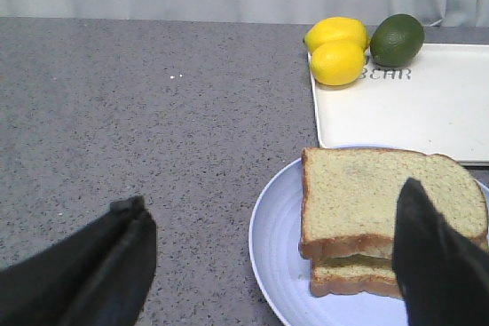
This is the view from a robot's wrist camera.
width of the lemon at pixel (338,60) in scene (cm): 6.9
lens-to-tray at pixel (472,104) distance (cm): 55.2
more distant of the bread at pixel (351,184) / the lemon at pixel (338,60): lemon
